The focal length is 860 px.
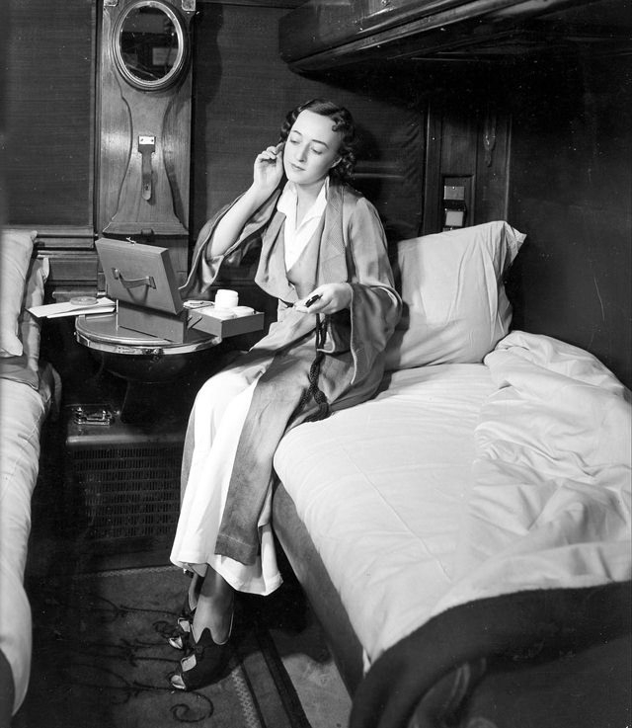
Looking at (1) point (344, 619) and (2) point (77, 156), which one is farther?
(2) point (77, 156)

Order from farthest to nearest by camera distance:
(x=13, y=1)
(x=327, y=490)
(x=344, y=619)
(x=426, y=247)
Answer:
1. (x=426, y=247)
2. (x=13, y=1)
3. (x=327, y=490)
4. (x=344, y=619)

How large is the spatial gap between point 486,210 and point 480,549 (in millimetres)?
1650

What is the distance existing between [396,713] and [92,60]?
1.92 metres

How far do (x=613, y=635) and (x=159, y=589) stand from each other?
1.47 m

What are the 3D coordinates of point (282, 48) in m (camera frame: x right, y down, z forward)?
(-0.10, -0.92, 2.49)

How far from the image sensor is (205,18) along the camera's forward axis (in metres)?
2.48

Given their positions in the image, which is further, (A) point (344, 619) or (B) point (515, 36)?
(B) point (515, 36)

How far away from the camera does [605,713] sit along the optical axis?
1119mm

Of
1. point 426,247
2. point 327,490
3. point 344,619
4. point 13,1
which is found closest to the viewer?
point 344,619

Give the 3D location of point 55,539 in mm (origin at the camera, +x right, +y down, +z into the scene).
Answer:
(-713, 482, 2348)

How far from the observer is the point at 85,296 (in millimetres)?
2436

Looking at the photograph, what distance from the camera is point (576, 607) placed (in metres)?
1.06

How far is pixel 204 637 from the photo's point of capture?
1.93 metres

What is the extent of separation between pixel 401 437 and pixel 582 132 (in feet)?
2.80

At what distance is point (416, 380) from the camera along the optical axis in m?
2.29

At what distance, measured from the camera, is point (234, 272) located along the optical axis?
2.60 metres

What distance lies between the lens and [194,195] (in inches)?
101

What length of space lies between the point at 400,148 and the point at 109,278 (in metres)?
1.06

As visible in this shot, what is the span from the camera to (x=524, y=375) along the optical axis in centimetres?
190

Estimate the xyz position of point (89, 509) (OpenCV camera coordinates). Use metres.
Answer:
(-0.62, 0.40, 2.33)

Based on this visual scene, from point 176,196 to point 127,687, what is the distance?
1.40 meters

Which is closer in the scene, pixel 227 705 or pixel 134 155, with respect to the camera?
pixel 227 705
